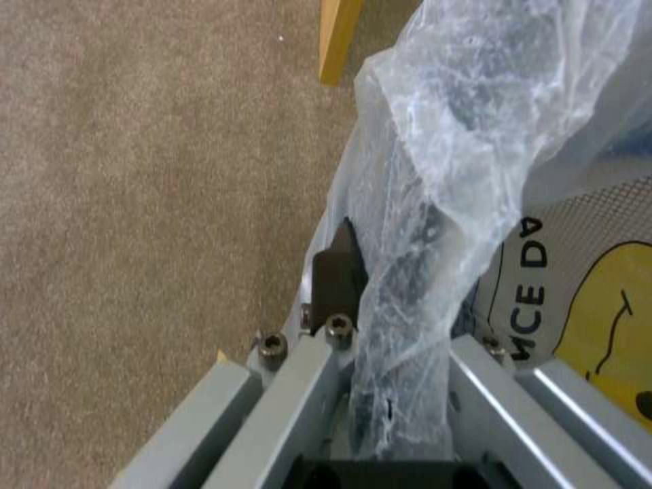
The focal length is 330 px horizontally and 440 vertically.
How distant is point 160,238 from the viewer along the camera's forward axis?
1.225ft

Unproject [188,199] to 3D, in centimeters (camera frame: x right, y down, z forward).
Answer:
(-16.2, -4.2, 39.2)

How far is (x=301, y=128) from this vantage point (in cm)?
45.1

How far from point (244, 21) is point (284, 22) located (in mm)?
58

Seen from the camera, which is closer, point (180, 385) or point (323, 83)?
point (180, 385)

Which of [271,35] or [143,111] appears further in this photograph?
[271,35]

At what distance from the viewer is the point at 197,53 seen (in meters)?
0.442

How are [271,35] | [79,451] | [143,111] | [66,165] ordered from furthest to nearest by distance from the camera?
[271,35] > [143,111] > [66,165] > [79,451]

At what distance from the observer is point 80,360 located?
32.7 centimetres

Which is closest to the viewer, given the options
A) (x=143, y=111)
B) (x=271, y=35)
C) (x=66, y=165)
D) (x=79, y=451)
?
(x=79, y=451)

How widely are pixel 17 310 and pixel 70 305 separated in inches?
1.78

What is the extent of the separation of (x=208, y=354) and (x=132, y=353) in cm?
7.5

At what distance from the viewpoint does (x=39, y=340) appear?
323 mm

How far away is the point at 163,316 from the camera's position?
355 mm

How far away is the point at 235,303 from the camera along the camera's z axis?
37.5 centimetres

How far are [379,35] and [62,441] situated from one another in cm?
58.0

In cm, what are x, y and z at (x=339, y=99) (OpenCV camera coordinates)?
(2.1, -16.0, 47.7)

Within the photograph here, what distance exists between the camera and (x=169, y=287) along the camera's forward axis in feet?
1.191

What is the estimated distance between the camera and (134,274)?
35.8cm

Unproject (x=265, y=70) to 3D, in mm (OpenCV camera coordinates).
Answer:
(-83, -185, 460)

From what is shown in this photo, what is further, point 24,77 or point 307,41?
point 307,41

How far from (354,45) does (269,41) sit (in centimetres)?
14.0

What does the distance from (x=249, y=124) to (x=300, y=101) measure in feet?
0.253
